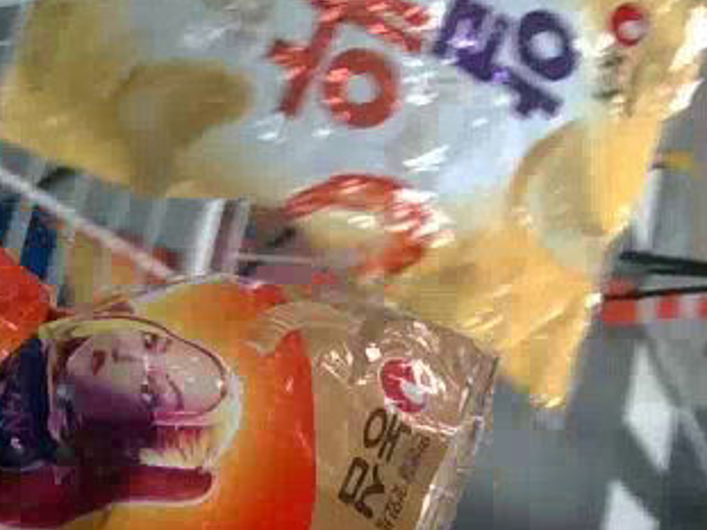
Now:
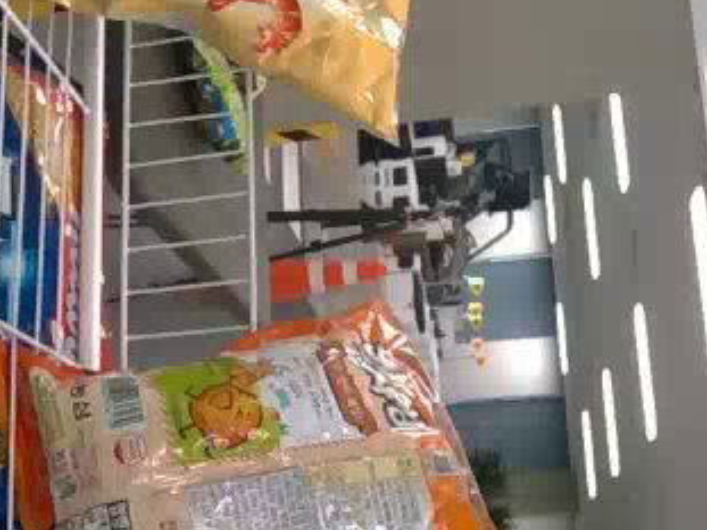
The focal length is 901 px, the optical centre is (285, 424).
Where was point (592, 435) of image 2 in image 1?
out of view
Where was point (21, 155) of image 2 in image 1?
hidden
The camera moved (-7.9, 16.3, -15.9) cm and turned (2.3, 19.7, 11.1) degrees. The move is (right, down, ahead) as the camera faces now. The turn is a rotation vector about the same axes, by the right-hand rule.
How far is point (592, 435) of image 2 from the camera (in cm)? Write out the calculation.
Match in image 1: out of view, so can't triangulate
Estimated depth ≈ 658.0 cm
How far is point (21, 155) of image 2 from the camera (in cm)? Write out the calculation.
Match in image 1: hidden, so can't triangulate
Estimated depth ≈ 50.0 cm
